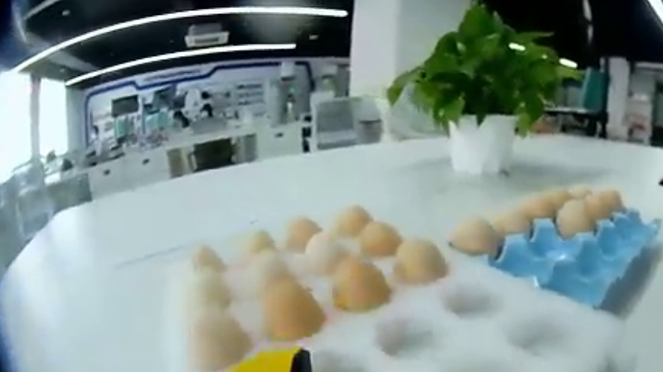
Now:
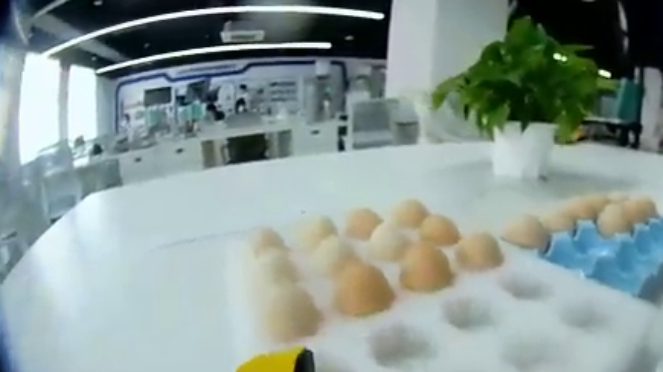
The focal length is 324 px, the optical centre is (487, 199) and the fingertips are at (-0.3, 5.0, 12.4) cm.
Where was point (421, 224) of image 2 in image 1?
[361, 233]
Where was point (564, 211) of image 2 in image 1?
[520, 210]
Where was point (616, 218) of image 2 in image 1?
[577, 215]
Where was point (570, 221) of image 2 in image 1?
[526, 221]
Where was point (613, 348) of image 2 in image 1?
[571, 368]
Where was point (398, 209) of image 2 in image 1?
[340, 216]
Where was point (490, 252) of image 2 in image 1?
[430, 263]
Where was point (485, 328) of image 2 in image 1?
[422, 351]
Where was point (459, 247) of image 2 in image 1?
[397, 259]
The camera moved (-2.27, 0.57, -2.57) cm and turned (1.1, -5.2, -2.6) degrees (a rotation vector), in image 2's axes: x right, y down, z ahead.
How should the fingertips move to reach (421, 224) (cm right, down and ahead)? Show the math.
Match in image 1: (361, 233)
Lens distortion: too large to triangulate
Depth by eye ≈ 29.9 cm
Right of the camera = (x - centre x) × depth / focal length = (421 - 487) × 29.9 / 324 = -6.1 cm
Down from the camera = (y - centre y) × depth / focal length = (224 - 199) × 29.9 / 324 = 2.3 cm
Offset = (right, down, depth) - fingertips = (-6.1, 2.3, 29.9) - (-0.3, 5.0, 12.4) = (-5.8, -2.7, 17.5) cm
Would the fingertips close on that exact spot? no
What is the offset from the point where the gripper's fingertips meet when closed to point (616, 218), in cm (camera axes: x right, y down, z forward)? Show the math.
Match in image 1: (577, 215)
Lens distortion: small
Without the rotation = (577, 215) rotated by (-1.1, 5.2, 2.6) degrees = (609, 227)
Parallax in y = 227 - 218 = 9 px, too small to triangulate
Depth by eye ≈ 33.2 cm
Right of the camera ≈ 13.9 cm
Down from the camera ≈ 2.1 cm
Offset = (right, down, depth) - fingertips = (13.9, 2.1, 33.2) - (-0.3, 5.0, 12.4) = (14.2, -2.9, 20.8) cm
Would the fingertips close on that exact spot? no
